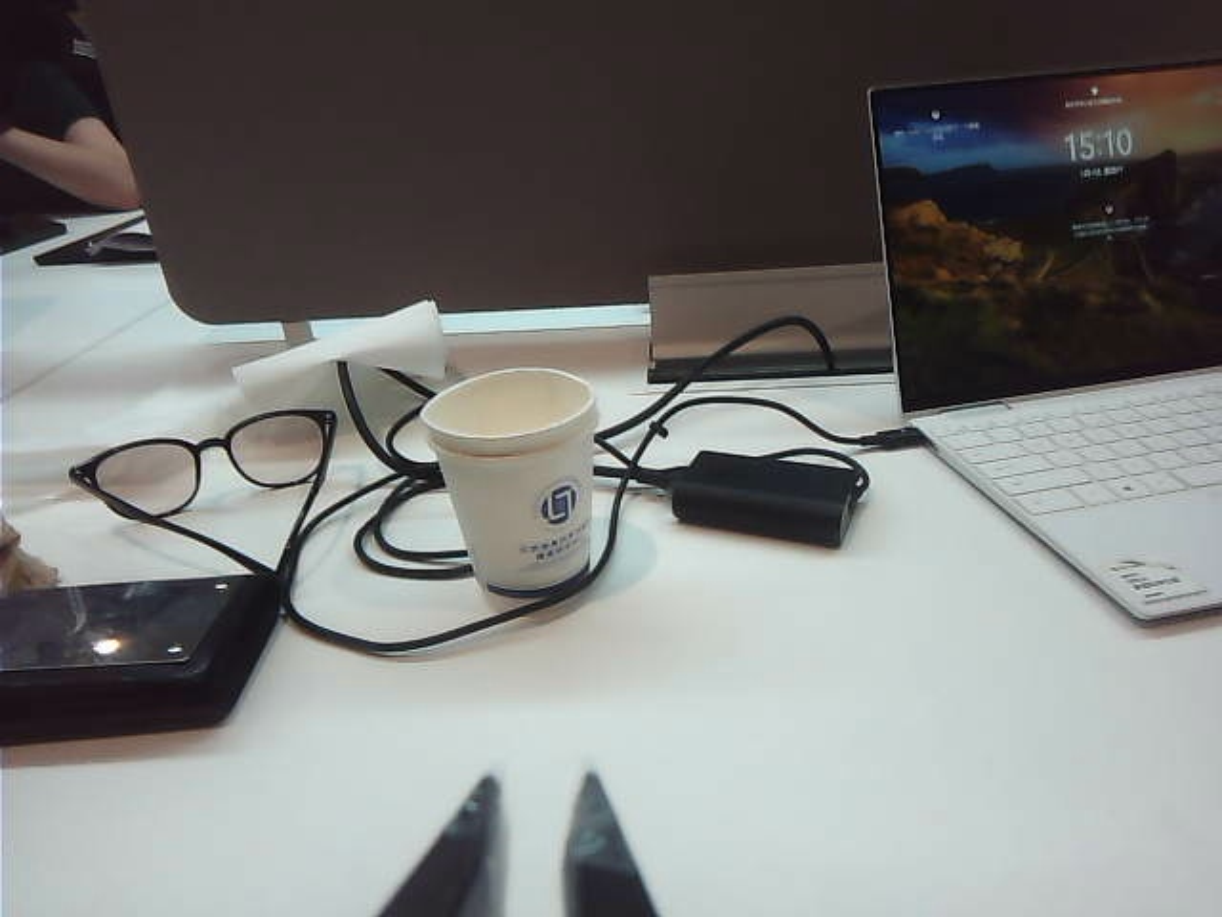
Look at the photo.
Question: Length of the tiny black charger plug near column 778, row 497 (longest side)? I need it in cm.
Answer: Around 9.4 cm

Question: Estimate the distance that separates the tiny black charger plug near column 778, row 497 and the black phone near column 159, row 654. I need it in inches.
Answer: Around 11.1 in

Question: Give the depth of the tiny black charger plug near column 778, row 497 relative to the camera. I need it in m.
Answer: Around 0.436 m

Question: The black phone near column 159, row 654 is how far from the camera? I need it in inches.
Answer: Around 13.6 in

